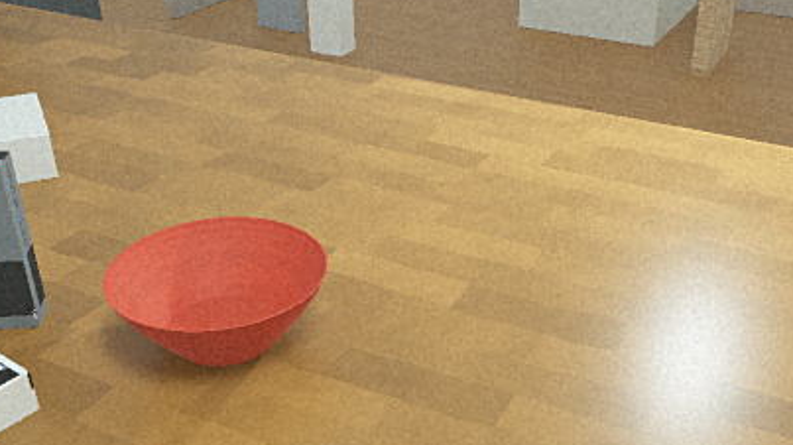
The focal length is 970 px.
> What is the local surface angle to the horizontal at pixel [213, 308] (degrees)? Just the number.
1
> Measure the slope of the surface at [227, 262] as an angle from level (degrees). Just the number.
53
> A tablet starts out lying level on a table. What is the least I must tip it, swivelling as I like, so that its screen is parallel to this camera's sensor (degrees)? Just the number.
62
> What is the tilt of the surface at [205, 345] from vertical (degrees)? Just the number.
34
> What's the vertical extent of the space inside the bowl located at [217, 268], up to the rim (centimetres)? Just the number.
4.5
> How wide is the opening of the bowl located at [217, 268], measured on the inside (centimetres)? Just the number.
13.8
